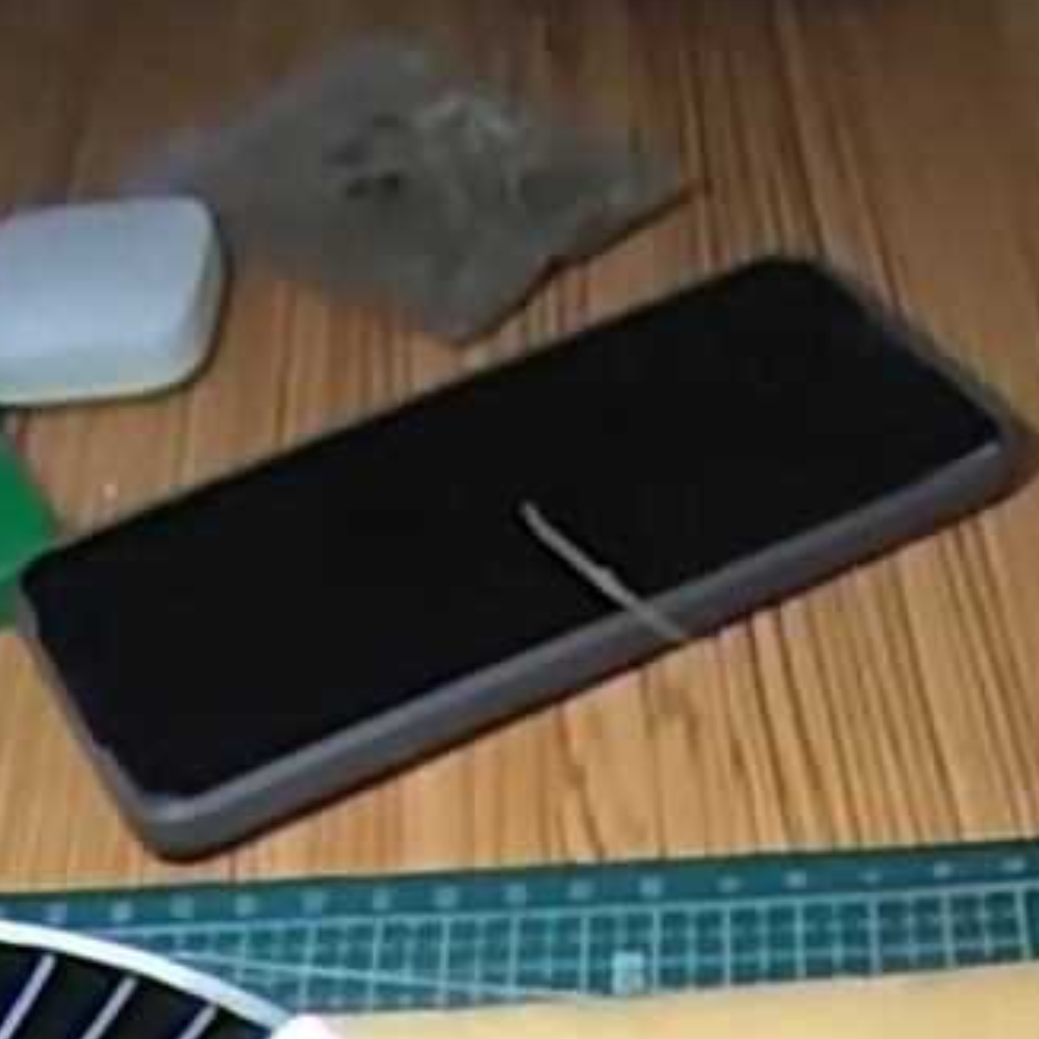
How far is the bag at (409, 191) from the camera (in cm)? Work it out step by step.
Endpoints: (130, 177), (687, 188)
Real size: about 11.5 cm
Size in the image = sqrt((687 - 130)^2 + (188 - 177)^2) = 557 px
Focal length: about 2330 px
Depth = focal length * real size / size in the image = 2330 * 11.5 / 557 = 48.1 cm
